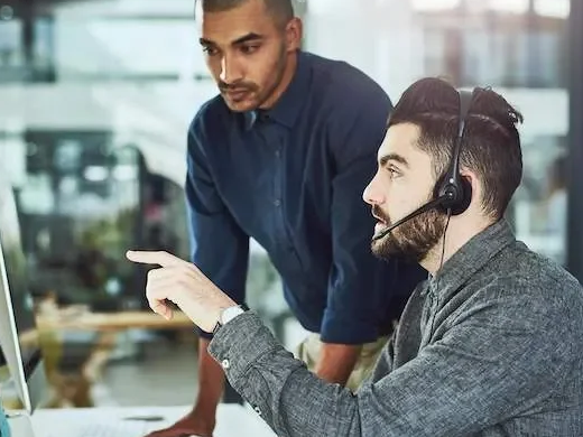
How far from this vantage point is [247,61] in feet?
7.06

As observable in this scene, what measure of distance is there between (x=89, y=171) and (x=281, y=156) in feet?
5.84

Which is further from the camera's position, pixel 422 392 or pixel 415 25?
pixel 415 25

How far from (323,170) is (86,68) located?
190cm

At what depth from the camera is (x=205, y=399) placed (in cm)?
219

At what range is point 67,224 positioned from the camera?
12.8ft

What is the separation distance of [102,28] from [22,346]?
2218 mm

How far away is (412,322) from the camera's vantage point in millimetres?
1768

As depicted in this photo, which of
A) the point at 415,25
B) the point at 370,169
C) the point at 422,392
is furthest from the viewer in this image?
the point at 415,25

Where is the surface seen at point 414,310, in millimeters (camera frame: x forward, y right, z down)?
(1780, 201, 151)

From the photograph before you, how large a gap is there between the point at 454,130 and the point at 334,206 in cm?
57

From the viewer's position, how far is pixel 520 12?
3.57 meters

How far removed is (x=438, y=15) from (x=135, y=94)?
110 cm

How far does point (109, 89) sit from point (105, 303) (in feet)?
2.54

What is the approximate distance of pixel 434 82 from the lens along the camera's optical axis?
1.68m

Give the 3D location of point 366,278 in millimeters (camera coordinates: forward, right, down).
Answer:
(2117, 145, 117)

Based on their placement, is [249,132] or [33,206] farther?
[33,206]

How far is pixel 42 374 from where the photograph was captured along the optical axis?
84.9 inches

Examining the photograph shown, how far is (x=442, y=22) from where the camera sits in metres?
3.60

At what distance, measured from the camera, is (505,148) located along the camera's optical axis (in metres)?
1.63

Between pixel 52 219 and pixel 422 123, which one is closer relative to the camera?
pixel 422 123

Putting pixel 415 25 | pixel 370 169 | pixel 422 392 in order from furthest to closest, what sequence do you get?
pixel 415 25
pixel 370 169
pixel 422 392

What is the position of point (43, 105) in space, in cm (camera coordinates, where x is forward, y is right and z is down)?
(389, -90, -41)
